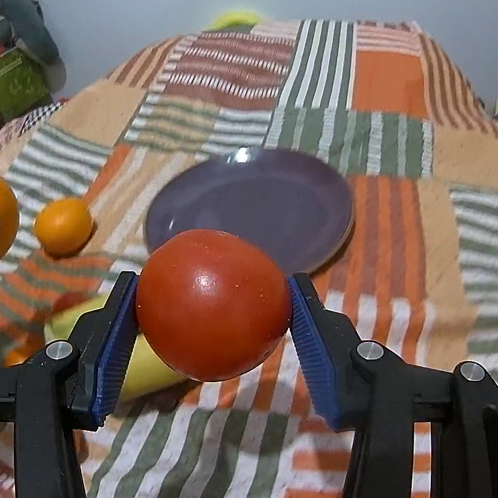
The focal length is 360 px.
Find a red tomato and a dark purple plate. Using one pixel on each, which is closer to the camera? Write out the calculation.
Red tomato: at (213, 298), depth ~ 9.1 cm
Dark purple plate: at (284, 202), depth ~ 34.4 cm
Comparison: 9.1 < 34.4
Answer: red tomato
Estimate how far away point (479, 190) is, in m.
0.299
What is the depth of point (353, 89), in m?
0.476
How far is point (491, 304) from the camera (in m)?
0.192
